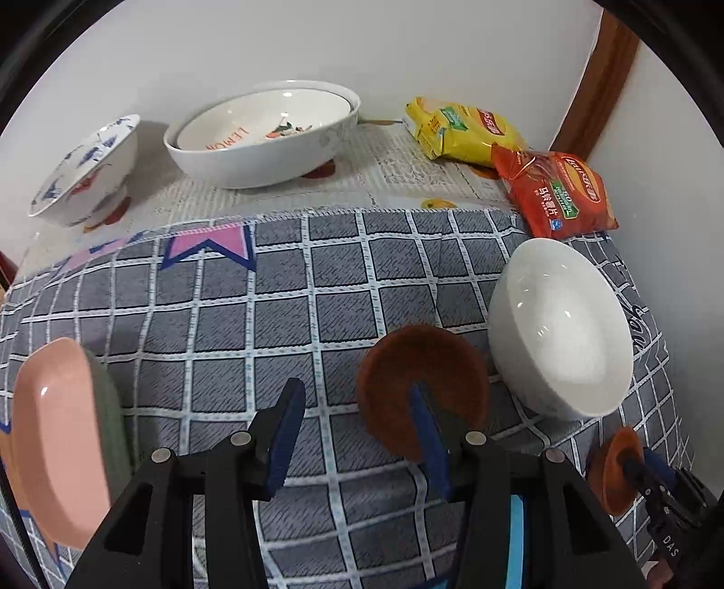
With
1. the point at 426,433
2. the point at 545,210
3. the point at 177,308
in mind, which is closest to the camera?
the point at 426,433

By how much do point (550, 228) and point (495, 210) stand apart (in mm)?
56

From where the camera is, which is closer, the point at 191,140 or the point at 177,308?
the point at 177,308

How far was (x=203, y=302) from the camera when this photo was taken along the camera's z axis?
17.6 centimetres

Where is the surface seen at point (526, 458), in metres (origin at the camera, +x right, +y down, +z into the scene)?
(0.051, 0.043, 0.064)

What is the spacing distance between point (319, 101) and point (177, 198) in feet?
0.630

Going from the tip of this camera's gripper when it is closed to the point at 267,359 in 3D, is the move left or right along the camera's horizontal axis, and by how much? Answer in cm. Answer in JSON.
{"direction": "left", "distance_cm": 5.5}

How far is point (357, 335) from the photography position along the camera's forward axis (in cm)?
17.6

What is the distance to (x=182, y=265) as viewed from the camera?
18.2cm

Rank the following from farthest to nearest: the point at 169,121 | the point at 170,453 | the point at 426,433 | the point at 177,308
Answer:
the point at 169,121, the point at 177,308, the point at 426,433, the point at 170,453

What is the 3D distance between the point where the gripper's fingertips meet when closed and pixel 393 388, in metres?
0.020

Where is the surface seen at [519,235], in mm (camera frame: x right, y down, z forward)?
(148, -73, 217)

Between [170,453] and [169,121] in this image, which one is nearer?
[170,453]

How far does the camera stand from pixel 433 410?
3.51 inches

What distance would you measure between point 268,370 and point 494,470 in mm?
136

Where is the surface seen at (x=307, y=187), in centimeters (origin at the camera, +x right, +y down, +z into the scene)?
(-4.7, -11.8, 23.7)

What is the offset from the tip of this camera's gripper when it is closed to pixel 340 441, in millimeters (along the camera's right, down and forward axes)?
(-9, 35, 12)

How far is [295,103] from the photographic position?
0.856 feet

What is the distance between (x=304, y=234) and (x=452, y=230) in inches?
4.79

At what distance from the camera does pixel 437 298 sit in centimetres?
19.2

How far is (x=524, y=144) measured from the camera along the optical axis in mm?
276

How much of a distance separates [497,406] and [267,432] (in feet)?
0.478

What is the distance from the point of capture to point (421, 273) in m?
0.198

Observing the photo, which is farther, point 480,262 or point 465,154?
point 465,154

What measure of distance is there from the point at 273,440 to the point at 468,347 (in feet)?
0.365

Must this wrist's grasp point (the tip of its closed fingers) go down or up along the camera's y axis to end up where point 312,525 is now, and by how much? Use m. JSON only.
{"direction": "down", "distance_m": 0.072}

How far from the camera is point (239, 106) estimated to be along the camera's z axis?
0.805 ft
